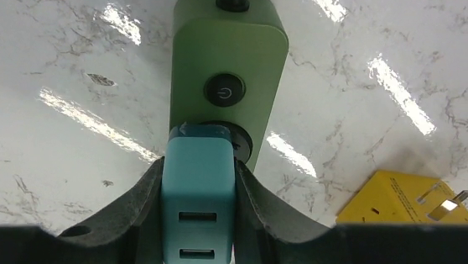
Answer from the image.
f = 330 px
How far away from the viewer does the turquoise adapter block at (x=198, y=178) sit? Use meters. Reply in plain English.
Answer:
The turquoise adapter block at (x=198, y=178) is at a depth of 0.12 m.
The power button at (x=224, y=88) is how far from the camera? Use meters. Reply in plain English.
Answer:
From the lens, the power button at (x=224, y=88) is about 0.14 m away.
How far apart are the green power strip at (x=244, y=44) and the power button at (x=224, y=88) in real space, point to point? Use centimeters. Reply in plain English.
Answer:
Taking depth into account, the green power strip at (x=244, y=44) and the power button at (x=224, y=88) are 2 cm apart.
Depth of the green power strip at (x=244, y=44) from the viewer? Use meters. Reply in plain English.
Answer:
The range from the camera to the green power strip at (x=244, y=44) is 0.13 m.
